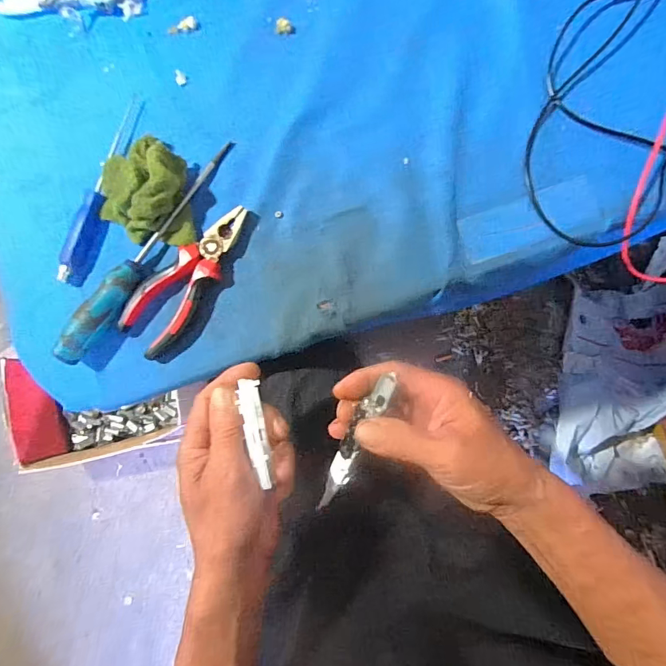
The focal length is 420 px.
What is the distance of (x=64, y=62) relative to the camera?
429mm

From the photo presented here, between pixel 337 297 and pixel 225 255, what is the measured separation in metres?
0.110

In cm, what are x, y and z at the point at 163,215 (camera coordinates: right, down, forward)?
(-15.6, -10.7, 38.2)

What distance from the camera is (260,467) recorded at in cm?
29.4

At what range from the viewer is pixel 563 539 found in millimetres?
283

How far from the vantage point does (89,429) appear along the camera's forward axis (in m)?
0.995

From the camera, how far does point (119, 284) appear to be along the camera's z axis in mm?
373

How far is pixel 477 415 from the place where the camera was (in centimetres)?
29.1

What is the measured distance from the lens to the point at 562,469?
2.715ft

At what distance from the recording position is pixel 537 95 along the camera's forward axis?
14.74 inches

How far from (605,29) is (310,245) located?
0.313 meters

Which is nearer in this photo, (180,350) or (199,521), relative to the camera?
(199,521)

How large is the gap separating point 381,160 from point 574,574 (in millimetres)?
354

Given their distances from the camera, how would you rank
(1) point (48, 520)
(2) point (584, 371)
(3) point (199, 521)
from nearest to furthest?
1. (3) point (199, 521)
2. (2) point (584, 371)
3. (1) point (48, 520)

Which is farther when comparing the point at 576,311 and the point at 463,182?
the point at 576,311

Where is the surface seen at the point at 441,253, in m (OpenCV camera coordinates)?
(0.093, -0.068, 0.366)

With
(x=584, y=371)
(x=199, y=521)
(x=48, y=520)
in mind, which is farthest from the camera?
(x=48, y=520)

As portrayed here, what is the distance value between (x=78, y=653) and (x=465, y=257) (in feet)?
4.241

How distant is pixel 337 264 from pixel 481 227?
12.8cm

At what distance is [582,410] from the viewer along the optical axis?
2.780 ft

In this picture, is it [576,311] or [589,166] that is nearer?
[589,166]

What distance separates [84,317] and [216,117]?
225 millimetres

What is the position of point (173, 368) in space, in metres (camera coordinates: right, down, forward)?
(-0.150, 0.033, 0.389)
